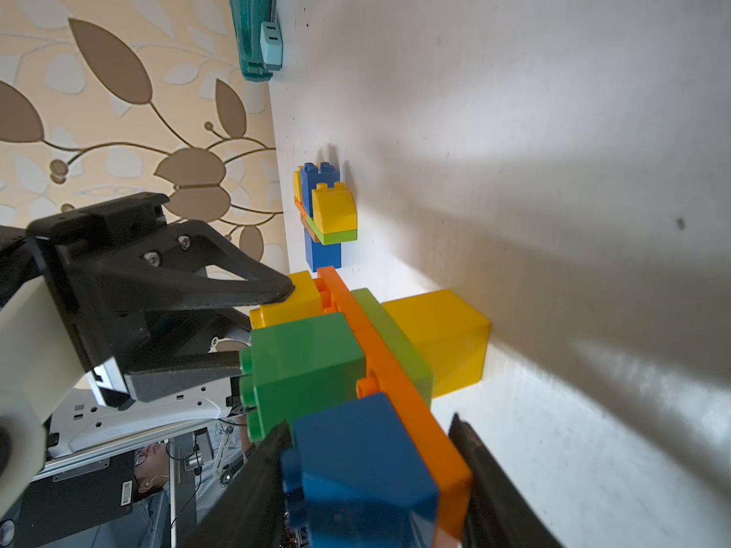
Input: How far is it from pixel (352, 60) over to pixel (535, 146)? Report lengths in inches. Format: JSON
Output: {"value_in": 5.8}
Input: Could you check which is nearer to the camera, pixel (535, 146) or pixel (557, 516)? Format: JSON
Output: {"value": "pixel (535, 146)"}
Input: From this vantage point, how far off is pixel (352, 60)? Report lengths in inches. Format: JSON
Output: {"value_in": 7.5}
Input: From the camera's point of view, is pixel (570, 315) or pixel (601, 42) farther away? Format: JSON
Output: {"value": "pixel (570, 315)"}
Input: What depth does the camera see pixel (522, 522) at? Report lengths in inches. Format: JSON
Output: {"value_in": 2.5}
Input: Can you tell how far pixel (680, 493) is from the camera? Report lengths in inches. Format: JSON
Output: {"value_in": 3.0}
